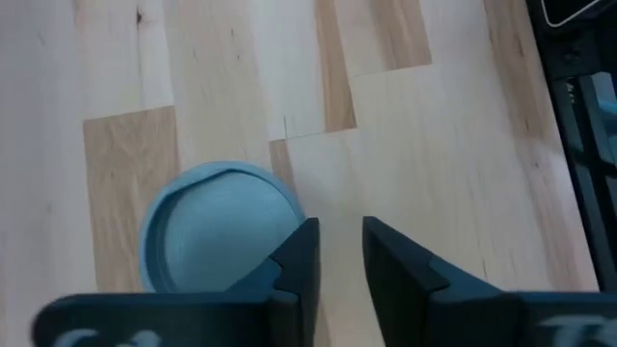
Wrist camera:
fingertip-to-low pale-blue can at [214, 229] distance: 5 centimeters.
